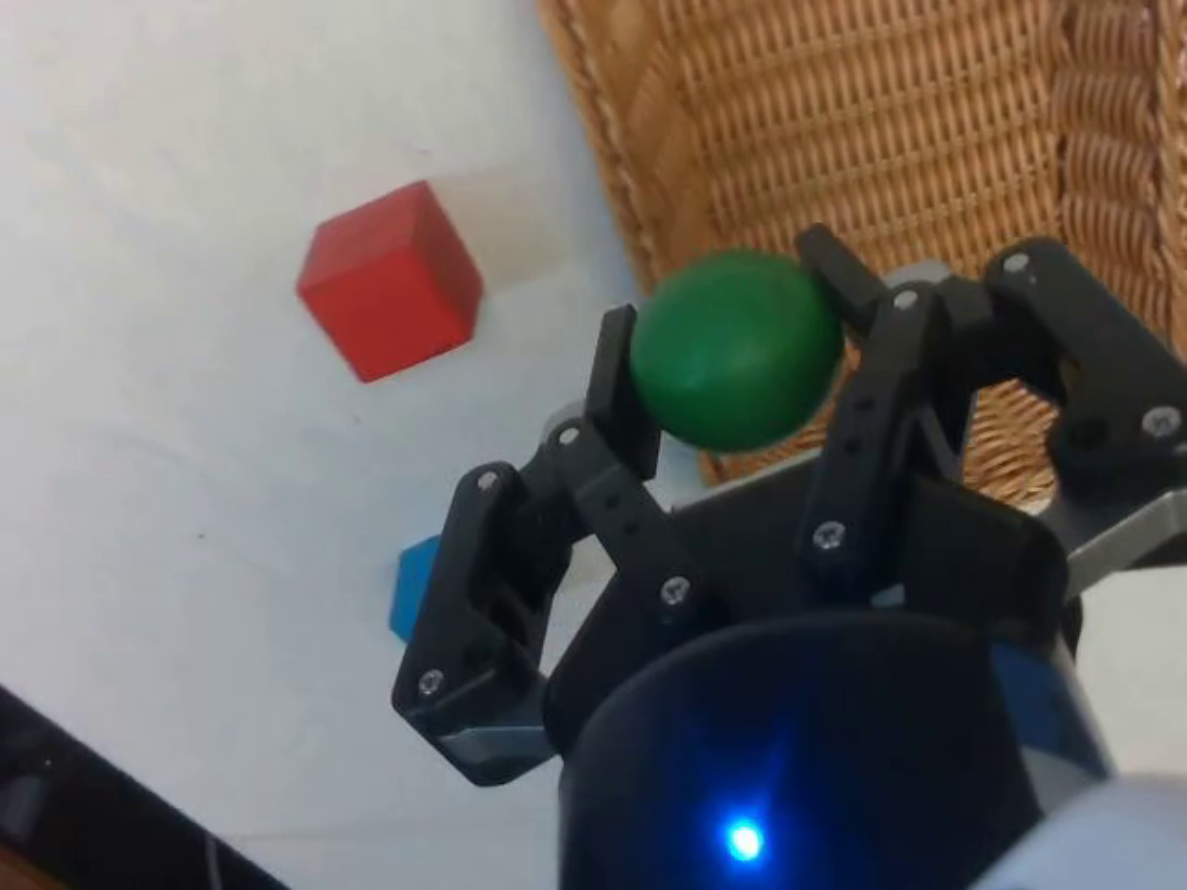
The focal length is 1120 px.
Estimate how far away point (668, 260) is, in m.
0.394
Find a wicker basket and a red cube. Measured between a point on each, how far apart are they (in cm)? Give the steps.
Wicker basket: pixel (933, 128), depth ≈ 41.4 cm
Red cube: pixel (390, 282), depth ≈ 41.1 cm
Difference in the image plane ≈ 20.6 cm
Depth difference = 41.4 - 41.1 = 0.3 cm
Distance = √(difference in the image plane² + depth difference²) = √(20.6² + 0.3²) = 20.6 cm
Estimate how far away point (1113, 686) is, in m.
0.643
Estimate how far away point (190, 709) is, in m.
0.651
